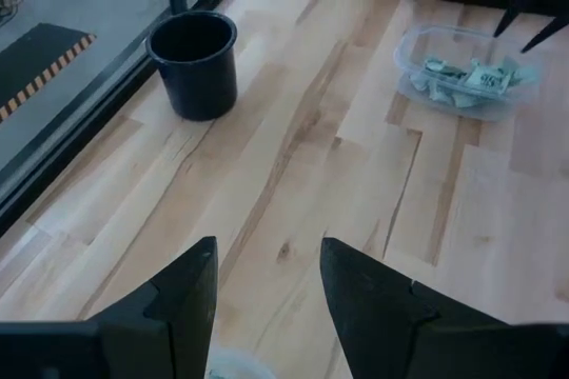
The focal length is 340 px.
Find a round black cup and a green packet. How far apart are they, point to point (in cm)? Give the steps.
Round black cup: at (190, 41), depth ≈ 42.4 cm
Green packet: at (492, 79), depth ≈ 37.7 cm
Offset in the image plane ≈ 35.0 cm
Depth offset = 42.4 - 37.7 = 4.7 cm
Straight-line distance = √(offset in the image plane² + depth offset²) = √(35.0² + 4.7²) = 35.3 cm
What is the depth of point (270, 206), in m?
0.35
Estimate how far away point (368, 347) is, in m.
0.07
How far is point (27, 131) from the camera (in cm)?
174.6
